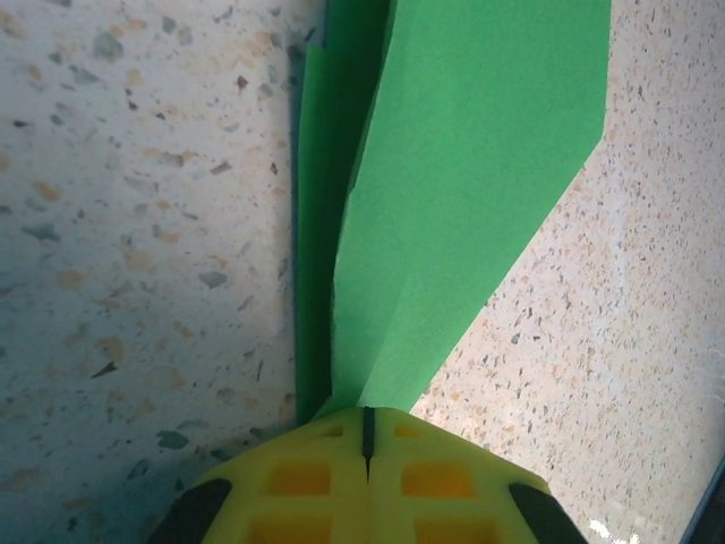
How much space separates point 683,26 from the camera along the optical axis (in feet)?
0.601

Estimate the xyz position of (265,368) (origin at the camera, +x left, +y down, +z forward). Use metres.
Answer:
(0.017, 0.018, 0.079)

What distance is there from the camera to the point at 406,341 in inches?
3.88

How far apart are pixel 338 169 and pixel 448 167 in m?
0.029

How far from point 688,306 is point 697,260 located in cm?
2.6

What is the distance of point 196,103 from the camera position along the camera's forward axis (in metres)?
0.066

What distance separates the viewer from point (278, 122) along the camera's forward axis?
0.075m

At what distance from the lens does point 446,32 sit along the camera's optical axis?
0.091 metres

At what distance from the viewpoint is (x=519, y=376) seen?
135mm

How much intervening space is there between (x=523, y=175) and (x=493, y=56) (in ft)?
0.103

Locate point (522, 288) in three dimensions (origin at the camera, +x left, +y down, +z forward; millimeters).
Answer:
(-47, 5, 130)

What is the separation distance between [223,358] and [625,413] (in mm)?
196

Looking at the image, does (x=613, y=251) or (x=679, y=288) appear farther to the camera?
(x=679, y=288)

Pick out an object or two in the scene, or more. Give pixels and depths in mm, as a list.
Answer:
- folded layers (476, 170): 104 mm

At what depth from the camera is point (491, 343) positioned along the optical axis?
12.4 cm

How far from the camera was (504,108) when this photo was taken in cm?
10.7

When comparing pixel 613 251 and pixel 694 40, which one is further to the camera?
pixel 694 40

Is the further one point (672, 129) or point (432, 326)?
point (672, 129)
